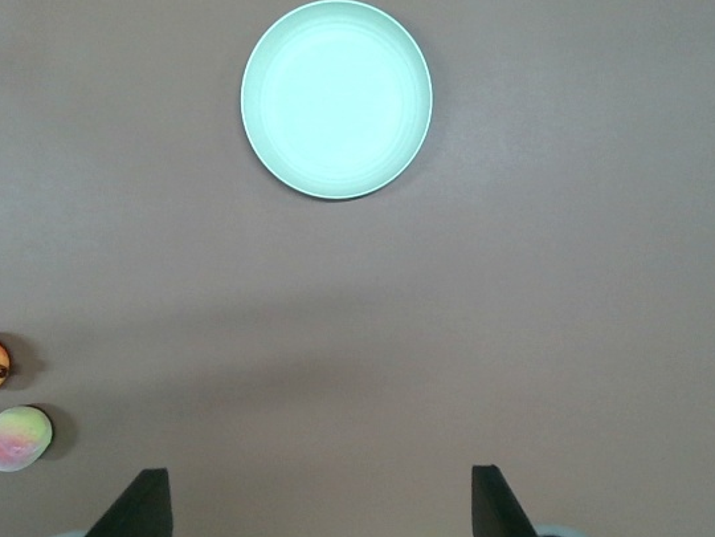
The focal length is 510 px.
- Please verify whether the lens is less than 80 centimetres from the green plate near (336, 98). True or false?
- True.
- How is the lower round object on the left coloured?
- It has a blotchy blend of yellow-green and pink.
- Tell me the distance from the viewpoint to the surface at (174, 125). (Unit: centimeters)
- 63.2 centimetres.
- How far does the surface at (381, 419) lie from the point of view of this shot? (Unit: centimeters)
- 66.6 centimetres.
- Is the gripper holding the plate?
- No, the plate is lying on the surface away from the gripper.
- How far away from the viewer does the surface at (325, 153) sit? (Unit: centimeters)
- 62.6 centimetres.
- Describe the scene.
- A round, pale mint-green plate sits near the top of a plain grey-brown surface. Two roundish, fruit-like objects are partly visible at the left edge, one orange and one yellow-green and pink. Two dark gripper fingers reach in from the bottom.
